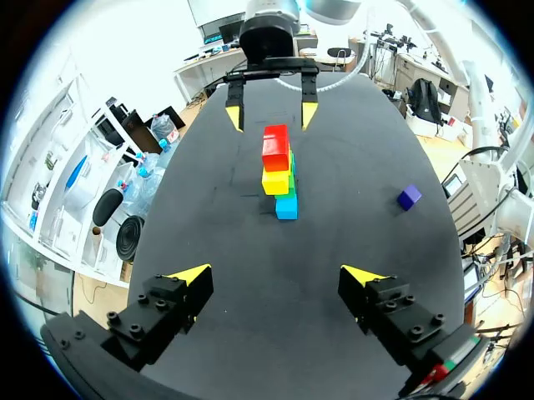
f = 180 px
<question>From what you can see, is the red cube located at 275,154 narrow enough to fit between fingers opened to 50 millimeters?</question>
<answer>yep</answer>
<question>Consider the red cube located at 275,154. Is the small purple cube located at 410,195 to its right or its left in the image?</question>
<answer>right</answer>
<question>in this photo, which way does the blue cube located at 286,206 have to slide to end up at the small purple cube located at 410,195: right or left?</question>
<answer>right</answer>
